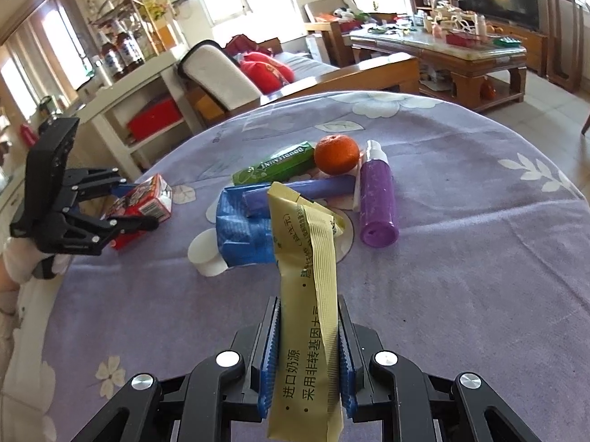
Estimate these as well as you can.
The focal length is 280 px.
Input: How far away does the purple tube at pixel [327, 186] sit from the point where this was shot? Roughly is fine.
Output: Roughly 22 centimetres
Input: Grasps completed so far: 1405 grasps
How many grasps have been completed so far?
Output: So far, 1405 grasps have been completed.
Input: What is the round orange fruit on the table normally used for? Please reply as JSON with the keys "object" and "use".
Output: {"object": "orange fruit", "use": "eating"}
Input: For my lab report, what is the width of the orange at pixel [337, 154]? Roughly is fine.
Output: Roughly 4 centimetres
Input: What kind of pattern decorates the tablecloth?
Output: The tablecloth has a pale pattern of flowers and leaves.
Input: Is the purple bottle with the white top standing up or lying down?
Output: The purple bottle is lying down on the table.
